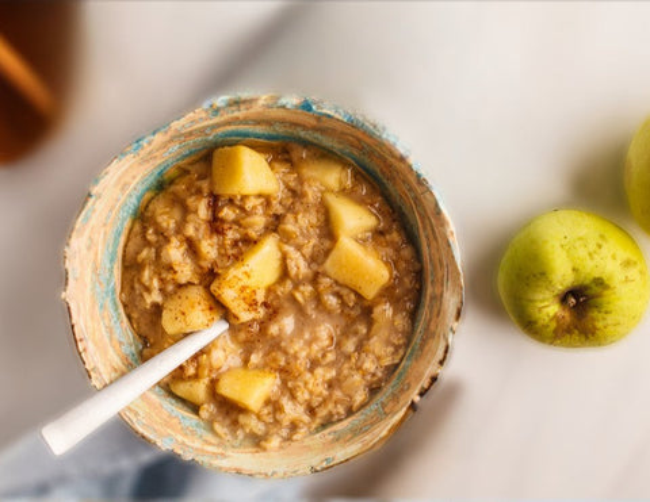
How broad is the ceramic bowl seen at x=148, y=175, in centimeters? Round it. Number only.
16

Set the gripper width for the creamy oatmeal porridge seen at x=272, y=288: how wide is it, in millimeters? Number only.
126

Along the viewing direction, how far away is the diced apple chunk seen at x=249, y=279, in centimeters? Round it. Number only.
51

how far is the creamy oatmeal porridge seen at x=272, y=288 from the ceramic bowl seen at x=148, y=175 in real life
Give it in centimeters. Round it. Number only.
7

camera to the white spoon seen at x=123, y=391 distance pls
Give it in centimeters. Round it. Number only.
48

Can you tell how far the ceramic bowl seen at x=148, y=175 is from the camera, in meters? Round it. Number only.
0.53

